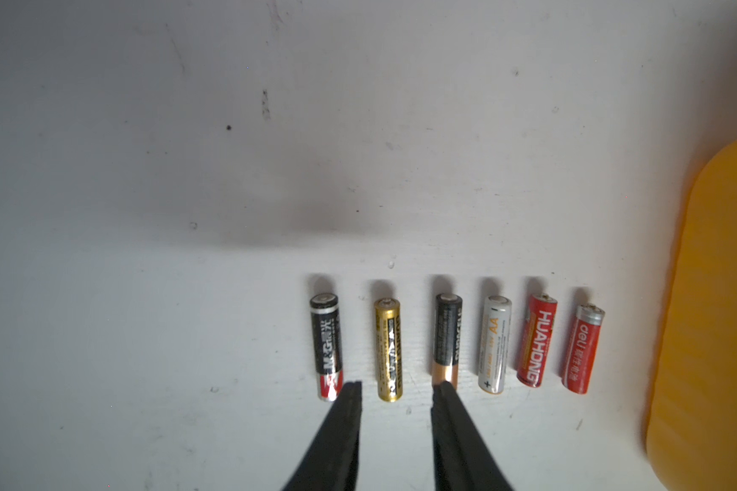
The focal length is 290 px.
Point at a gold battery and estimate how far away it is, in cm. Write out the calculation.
Pixel: (389, 350)
Endpoints: (386, 297), (390, 401)
Size in the image = √((390 - 386)² + (401 - 297)²) = 104 px
True size ≈ 5.0 cm
Depth = focal length × true size / size in the image = 290 × 5.0 / 104 = 13.9 cm
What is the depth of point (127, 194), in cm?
12.2
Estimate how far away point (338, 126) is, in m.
0.13
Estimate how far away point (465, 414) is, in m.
0.08
